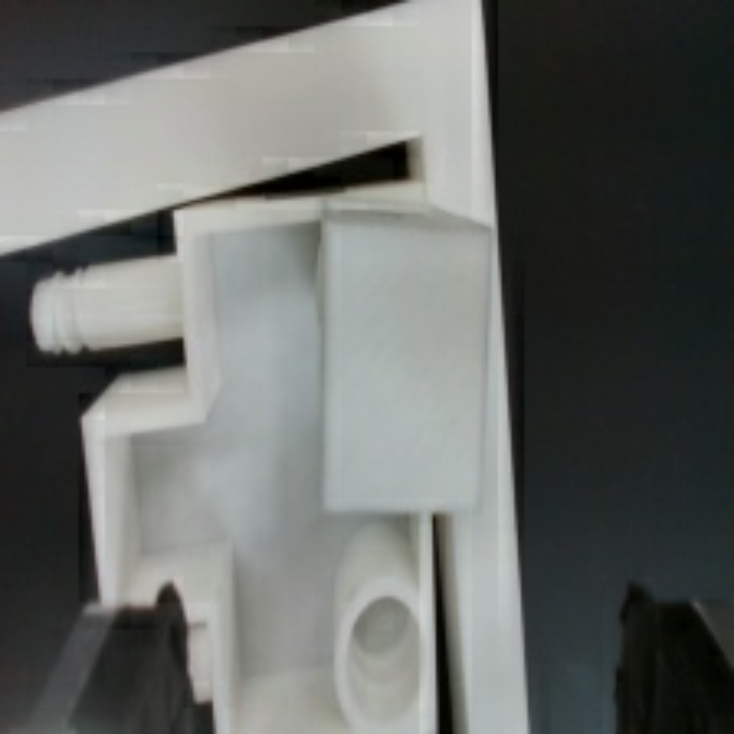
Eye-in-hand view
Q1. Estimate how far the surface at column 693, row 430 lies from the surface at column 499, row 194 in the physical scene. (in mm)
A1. 93

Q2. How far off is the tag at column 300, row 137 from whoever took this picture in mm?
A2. no tag in view

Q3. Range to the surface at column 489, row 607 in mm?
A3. 169

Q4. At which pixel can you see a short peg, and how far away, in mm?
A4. column 73, row 316, 160 millimeters

